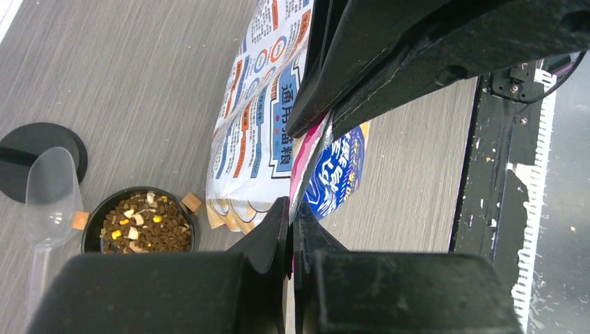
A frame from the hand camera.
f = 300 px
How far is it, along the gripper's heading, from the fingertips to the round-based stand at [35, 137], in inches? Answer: Estimated 8.0 inches.
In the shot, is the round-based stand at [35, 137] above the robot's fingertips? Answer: Yes.
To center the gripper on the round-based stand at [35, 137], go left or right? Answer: Left.
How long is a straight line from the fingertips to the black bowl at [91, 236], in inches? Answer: 12.7 inches from the fingertips.
